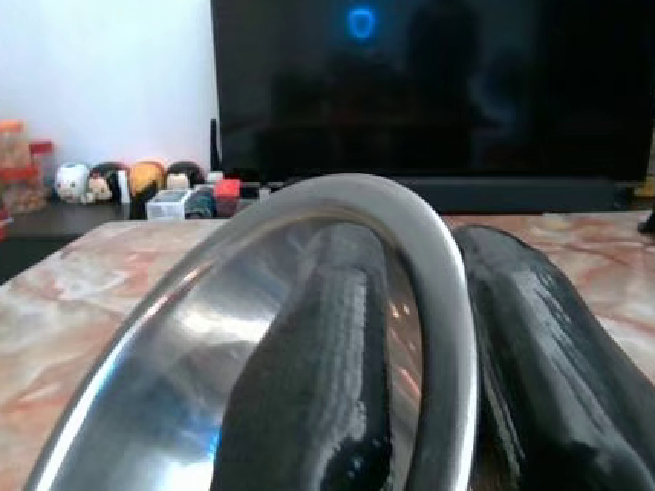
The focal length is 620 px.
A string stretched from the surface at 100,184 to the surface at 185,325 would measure 64.8 inches.
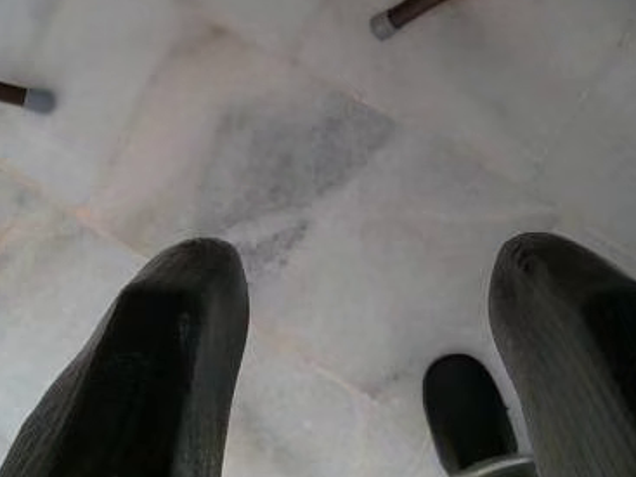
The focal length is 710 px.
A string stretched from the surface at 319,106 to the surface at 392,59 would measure 3.6 inches.
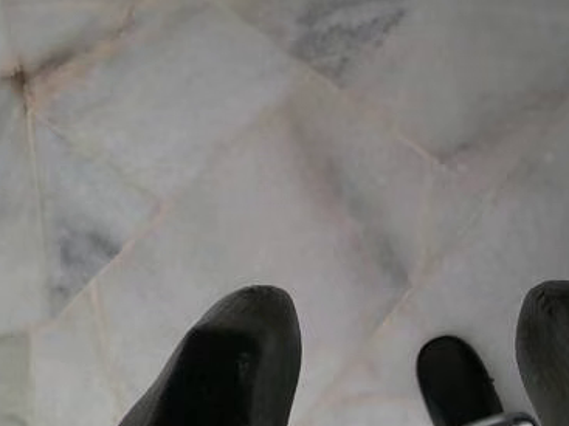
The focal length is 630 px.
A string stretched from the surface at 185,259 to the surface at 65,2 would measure 15.2 inches.
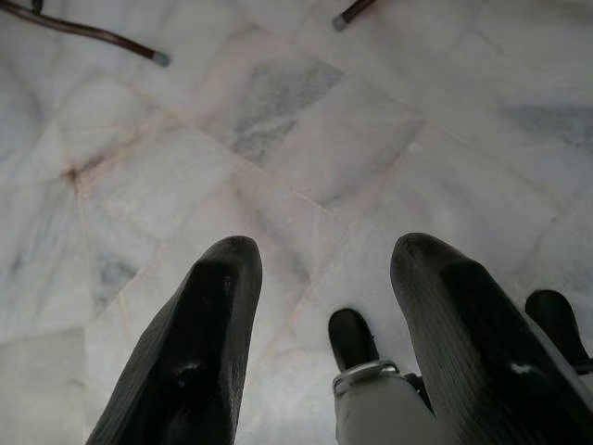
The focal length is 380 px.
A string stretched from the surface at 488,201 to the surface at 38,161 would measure 36.8 inches.
